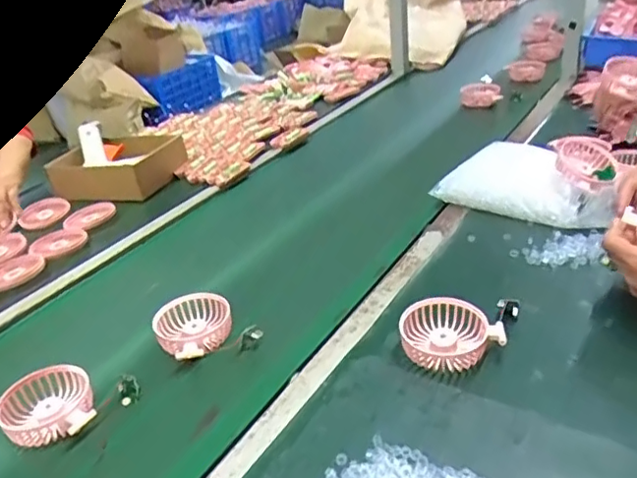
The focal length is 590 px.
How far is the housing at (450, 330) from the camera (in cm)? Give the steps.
Edges: (398, 331), (507, 337)
Real span ~ 11.5 cm
Span in pixels = sqrt((507 - 398)**2 + (337 - 331)**2) = 109 px
Distance = focal length * real span / span in pixels = 590 * 11.5 / 109 = 62.2 cm
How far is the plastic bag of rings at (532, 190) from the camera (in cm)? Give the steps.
Edges: (441, 179), (613, 218)
Real span ~ 26.6 cm
Span in pixels = sqrt((613 - 441)**2 + (218 - 179)**2) = 176 px
Distance = focal length * real span / span in pixels = 590 * 26.6 / 176 = 89.2 cm
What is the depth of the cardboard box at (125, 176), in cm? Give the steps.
Edges: (49, 182), (186, 158)
Real span ~ 26.8 cm
Span in pixels = sqrt((186 - 49)**2 + (182 - 158)**2) = 139 px
Distance = focal length * real span / span in pixels = 590 * 26.8 / 139 = 113.8 cm
